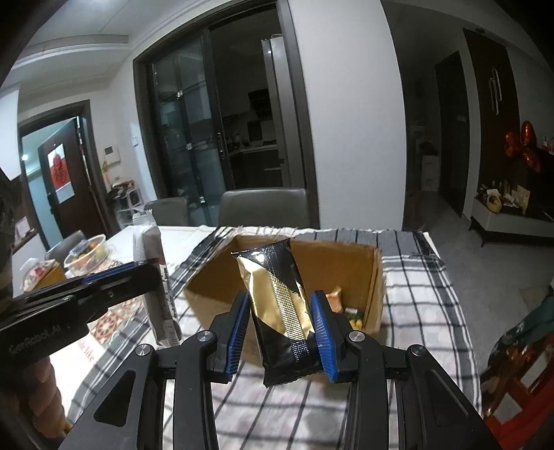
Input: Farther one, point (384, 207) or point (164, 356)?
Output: Point (384, 207).
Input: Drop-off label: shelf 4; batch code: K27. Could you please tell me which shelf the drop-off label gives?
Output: The drop-off label gives shelf 4.
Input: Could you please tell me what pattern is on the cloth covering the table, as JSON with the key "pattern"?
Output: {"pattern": "checked"}
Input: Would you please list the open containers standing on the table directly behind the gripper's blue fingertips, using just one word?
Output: Box
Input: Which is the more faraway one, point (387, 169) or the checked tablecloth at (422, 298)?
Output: Point (387, 169).
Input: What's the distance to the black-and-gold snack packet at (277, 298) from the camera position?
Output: Around 116 mm.
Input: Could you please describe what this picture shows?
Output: A black gripper with blue fingertips is in front of a shiny packet and an open brown box on a covered table, in a room with chairs and tall dark-framed doorways.
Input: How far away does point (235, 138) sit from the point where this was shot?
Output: Around 3646 mm.
